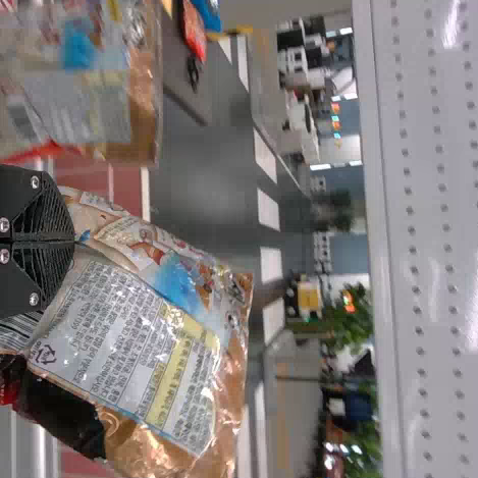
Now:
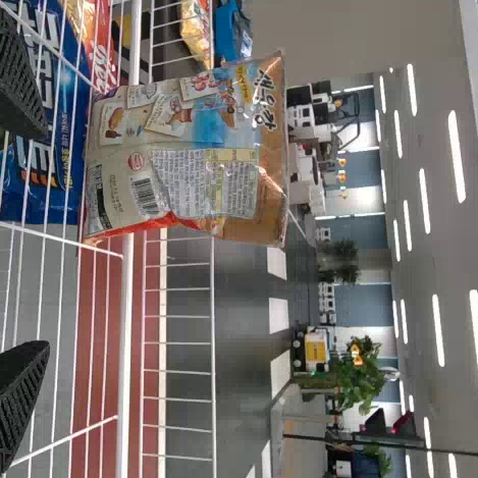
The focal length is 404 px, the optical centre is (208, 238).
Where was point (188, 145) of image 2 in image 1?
[56, 69]
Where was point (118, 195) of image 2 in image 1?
out of view
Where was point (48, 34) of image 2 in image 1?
out of view
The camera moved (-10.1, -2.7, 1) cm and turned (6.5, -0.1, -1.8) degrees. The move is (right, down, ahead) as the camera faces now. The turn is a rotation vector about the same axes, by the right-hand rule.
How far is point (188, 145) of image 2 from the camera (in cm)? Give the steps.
Match in image 1: (56, 69)
Lens distortion: small
Without the rotation = (56, 69) rotated by (-6.5, 0.1, 1.8) degrees = (67, 116)
Shift in x = 67 − 188 = -121 px
Pixels from centre = 67 − 208 = -141 px
Depth = (focal length × move right − pixels from centre × move ahead) / shift = (404 × (-10.1) − (-141) × 1) / (-121) = (-4080.4 − (-141)) / (-121) = -3939.4 / (-121) = 32.6 cm
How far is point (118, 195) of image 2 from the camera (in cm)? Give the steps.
Match in image 1: out of view, so can't triangulate
Depth by eye ≈ 33.7 cm
